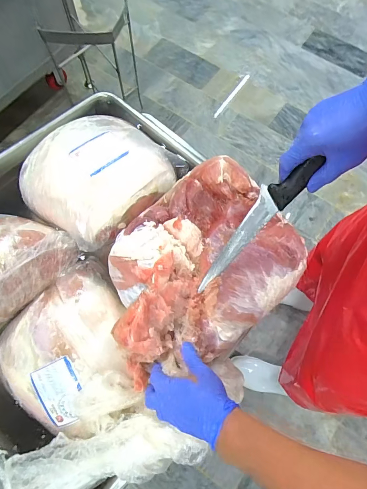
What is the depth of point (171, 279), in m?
0.48
